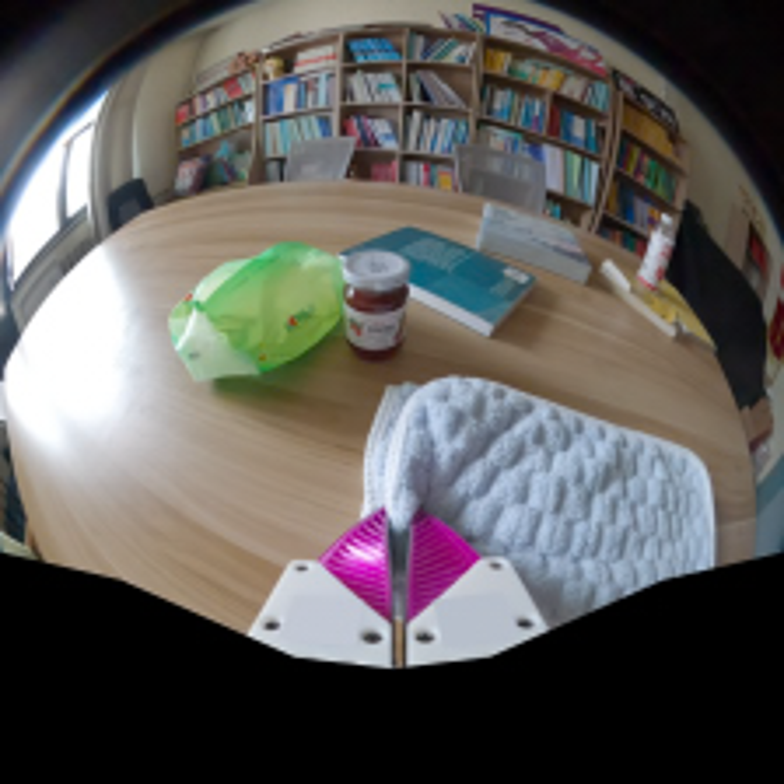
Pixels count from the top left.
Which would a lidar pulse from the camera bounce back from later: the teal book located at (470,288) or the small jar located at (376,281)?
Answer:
the teal book
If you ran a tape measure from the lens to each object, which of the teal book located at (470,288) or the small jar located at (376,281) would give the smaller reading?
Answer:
the small jar
